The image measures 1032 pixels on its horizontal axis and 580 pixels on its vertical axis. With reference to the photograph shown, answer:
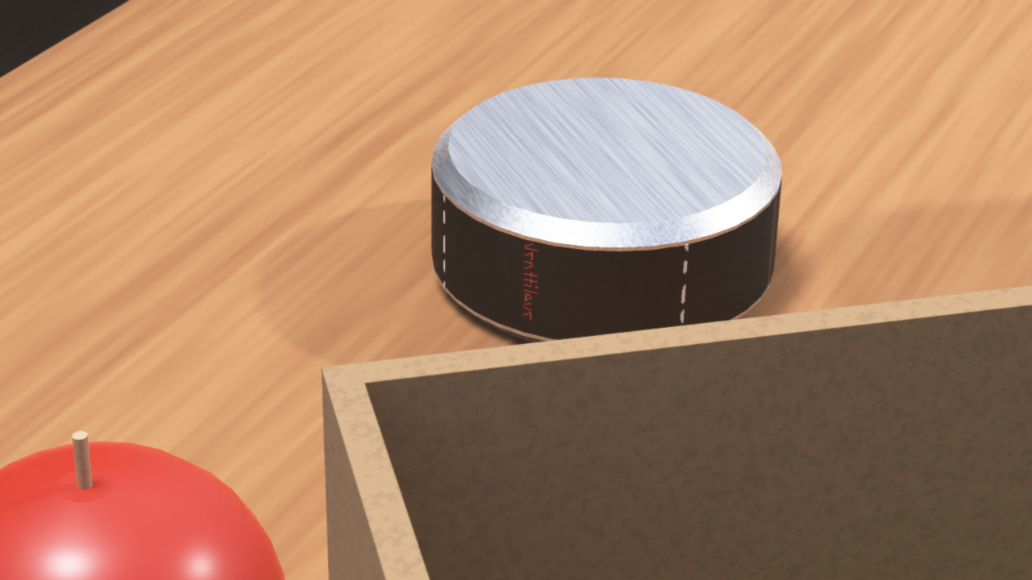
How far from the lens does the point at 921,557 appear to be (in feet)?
1.089

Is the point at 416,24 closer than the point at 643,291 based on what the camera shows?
No

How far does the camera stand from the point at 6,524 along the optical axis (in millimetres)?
366

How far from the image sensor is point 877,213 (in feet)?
1.917

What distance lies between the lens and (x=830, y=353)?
1.011 ft

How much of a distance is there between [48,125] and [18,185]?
0.117 ft

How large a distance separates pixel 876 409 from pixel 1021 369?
2.2 centimetres

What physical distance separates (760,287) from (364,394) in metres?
0.257

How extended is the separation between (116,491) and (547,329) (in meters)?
0.167

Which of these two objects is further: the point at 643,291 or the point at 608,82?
the point at 608,82

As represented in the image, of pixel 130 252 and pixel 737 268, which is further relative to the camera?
pixel 130 252

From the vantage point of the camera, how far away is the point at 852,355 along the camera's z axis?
30.9cm

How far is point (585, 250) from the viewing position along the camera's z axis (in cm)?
50.5

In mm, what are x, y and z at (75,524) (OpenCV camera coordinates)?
(-72, 38, 364)

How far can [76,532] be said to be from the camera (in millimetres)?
363

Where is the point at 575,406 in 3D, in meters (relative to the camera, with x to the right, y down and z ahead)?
(0.008, 0.016, 0.303)

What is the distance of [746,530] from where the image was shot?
0.321 metres

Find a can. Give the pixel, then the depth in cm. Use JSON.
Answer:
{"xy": [603, 209], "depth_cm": 51.1}
